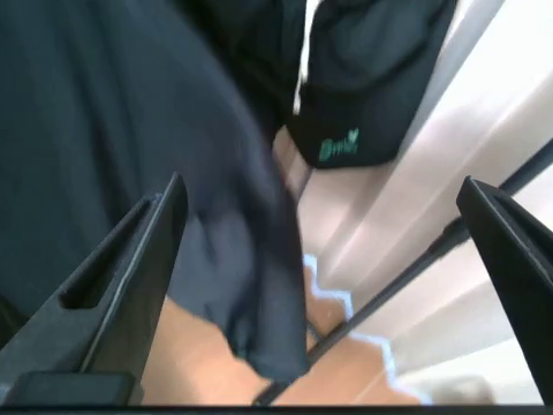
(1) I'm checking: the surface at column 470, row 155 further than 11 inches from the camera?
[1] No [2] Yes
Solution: [2]
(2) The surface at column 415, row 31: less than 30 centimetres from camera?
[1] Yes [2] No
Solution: [2]
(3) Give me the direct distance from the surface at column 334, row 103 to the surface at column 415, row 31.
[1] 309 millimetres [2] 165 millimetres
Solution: [2]
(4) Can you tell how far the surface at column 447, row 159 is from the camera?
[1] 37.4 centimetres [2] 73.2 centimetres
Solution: [2]
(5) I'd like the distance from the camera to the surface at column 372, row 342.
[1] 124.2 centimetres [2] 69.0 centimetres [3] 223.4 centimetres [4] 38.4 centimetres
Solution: [1]
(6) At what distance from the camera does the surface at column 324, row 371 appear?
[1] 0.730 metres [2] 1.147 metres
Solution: [2]
